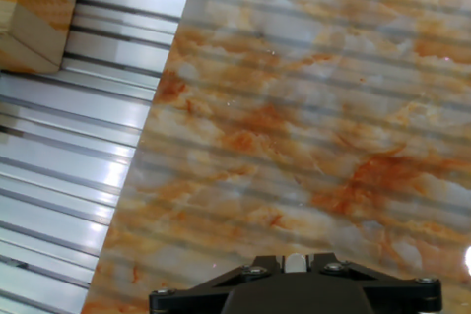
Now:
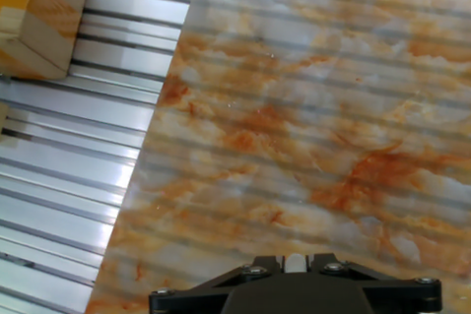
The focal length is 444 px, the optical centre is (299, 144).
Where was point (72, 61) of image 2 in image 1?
[65, 54]
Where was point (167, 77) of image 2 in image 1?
[163, 73]
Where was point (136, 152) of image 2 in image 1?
[132, 150]
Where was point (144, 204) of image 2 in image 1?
[140, 204]
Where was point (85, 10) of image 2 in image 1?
[78, 0]
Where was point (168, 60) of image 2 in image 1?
[164, 55]
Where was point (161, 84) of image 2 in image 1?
[157, 80]
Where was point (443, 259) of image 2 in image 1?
[446, 265]
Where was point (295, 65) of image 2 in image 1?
[296, 63]
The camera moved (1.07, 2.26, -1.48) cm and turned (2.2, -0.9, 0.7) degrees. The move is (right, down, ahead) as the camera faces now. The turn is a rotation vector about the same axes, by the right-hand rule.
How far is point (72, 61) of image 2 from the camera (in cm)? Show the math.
Match in image 1: (65, 54)
Lens distortion: small
Without the rotation = (65, 54) rotated by (-2.2, 0.9, -0.7) degrees = (74, 75)
Disparity in y = 75 - 61 = 14 px
Pixels from centre = 75 - 144 = -69 px
Depth = (focal length · move down - pixels from centre · move ahead) / disparity = (444 · 2.26 - (-69) · (-1.48)) / 14 = (1003.44 - 102.12) / 14 = 901.32 / 14 = 64.4 cm
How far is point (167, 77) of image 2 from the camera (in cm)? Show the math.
Match in image 1: (163, 73)
Lens distortion: small
Without the rotation = (163, 73) rotated by (-2.2, 0.9, -0.7) degrees = (171, 92)
Disparity in y = 92 - 77 = 15 px
Pixels from centre = 92 - 144 = -52 px
Depth = (focal length · move down - pixels from centre · move ahead) / disparity = (444 · 2.26 - (-52) · (-1.48)) / 15 = (1003.44 - 76.96) / 15 = 926.48 / 15 = 61.8 cm
